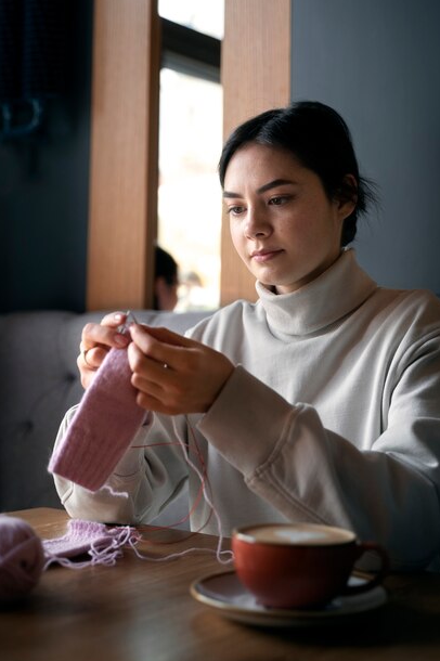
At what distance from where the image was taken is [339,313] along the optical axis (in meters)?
1.27

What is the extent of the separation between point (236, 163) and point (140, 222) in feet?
2.59

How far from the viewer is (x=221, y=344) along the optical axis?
1387mm

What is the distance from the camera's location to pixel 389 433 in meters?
1.01

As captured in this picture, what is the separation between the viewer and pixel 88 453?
93 centimetres

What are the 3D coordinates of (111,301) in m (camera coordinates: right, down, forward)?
(-0.27, -0.07, 2.11)

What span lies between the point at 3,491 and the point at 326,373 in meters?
1.05

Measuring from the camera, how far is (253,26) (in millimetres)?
1807

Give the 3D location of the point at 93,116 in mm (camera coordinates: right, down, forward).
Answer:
(-327, -554, 2167)

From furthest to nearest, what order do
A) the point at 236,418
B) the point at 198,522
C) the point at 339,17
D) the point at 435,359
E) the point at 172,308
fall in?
the point at 172,308 → the point at 339,17 → the point at 198,522 → the point at 435,359 → the point at 236,418

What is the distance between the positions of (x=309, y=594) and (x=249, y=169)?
77 cm

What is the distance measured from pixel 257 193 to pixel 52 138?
1.18m

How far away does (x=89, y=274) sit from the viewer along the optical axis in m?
2.17

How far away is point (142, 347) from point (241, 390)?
115mm

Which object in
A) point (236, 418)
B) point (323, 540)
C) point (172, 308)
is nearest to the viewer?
point (323, 540)

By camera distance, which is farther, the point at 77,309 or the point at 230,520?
the point at 77,309

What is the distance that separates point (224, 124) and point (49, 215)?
65 cm

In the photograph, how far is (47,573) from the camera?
831 mm

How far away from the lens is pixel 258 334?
4.41 feet

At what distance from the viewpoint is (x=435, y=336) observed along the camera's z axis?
3.76ft

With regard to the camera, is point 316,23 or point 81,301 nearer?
point 316,23

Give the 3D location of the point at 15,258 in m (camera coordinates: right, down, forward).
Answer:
(-0.57, -0.20, 2.34)

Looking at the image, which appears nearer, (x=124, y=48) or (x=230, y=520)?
(x=230, y=520)
